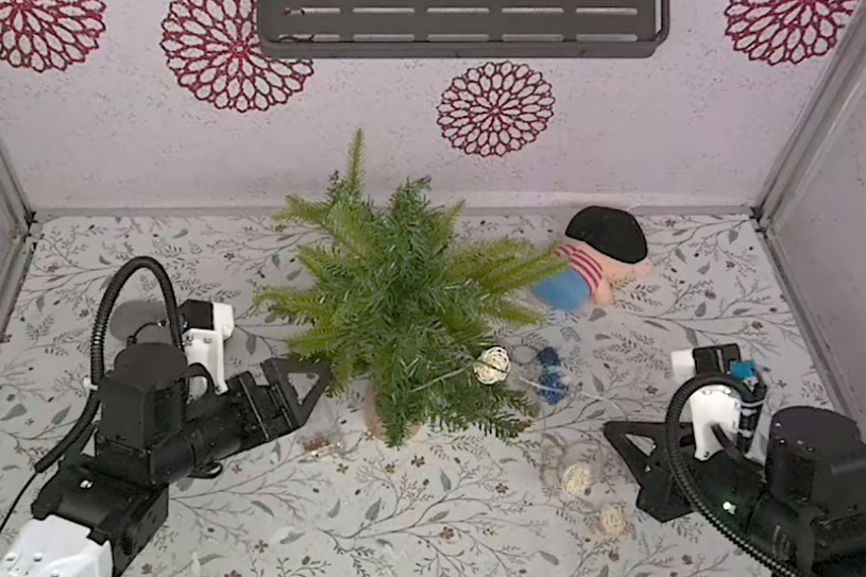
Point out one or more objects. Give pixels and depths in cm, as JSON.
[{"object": "small green christmas tree", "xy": [401, 302], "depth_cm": 76.9}, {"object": "plush doll striped shirt", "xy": [603, 248], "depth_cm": 109.1}]
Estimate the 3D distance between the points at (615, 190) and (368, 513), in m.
0.675
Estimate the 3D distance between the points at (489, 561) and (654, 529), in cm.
19.9
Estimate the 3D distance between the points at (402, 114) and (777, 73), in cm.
52.5
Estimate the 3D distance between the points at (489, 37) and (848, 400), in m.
0.698
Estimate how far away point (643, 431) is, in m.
0.694
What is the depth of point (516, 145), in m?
1.200
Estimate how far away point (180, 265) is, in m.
1.179
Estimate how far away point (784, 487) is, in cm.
56.7
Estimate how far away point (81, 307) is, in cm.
112.7
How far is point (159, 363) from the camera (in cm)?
62.2
